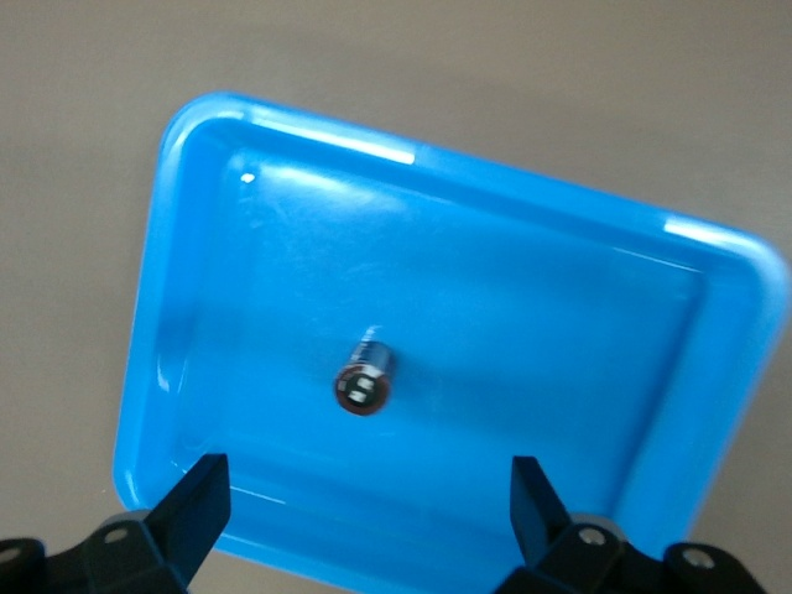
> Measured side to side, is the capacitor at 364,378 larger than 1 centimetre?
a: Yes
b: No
a
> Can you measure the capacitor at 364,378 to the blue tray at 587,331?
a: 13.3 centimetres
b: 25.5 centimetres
a
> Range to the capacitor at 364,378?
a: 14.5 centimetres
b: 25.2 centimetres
b
